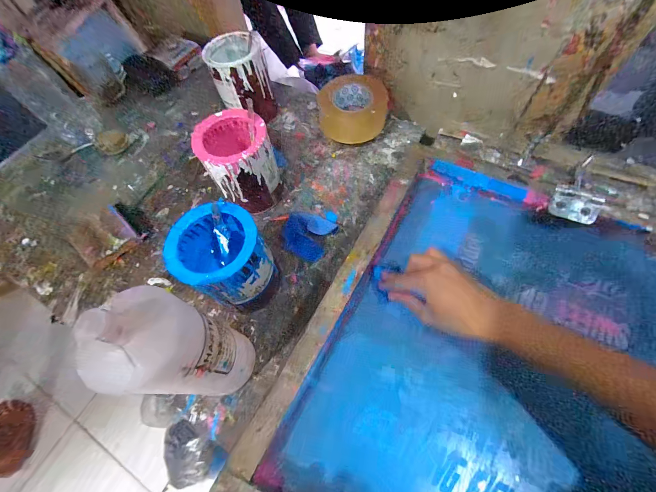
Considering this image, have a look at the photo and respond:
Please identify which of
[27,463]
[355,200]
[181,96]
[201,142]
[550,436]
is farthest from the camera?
[27,463]

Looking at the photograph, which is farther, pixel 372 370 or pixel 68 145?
pixel 68 145

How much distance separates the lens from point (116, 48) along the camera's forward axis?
728 mm

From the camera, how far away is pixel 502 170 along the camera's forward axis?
0.471 m

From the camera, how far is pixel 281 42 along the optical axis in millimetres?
1450

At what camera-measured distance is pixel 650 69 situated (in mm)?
530

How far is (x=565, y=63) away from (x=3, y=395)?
1731mm

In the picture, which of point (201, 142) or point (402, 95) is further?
point (402, 95)

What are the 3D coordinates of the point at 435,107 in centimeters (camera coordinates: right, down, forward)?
(22.7, -29.3, 60.3)

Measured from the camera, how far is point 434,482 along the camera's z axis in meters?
0.312

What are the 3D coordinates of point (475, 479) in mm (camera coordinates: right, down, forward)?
(158, 252, 307)

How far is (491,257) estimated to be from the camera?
0.432 m

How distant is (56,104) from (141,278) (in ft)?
1.423

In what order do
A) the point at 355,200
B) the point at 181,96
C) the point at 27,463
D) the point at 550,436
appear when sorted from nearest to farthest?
the point at 550,436 → the point at 355,200 → the point at 181,96 → the point at 27,463

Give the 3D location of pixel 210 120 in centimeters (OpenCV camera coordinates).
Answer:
(-18.4, -19.7, 44.7)

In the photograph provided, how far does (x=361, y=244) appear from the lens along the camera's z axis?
40.9 centimetres

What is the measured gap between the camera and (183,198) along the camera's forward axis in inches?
21.74

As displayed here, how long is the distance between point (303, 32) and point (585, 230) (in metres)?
1.579

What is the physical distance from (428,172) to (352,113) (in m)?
0.181

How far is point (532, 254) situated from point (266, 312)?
412 millimetres

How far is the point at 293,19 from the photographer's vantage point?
4.663ft

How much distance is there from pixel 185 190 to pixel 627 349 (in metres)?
0.725
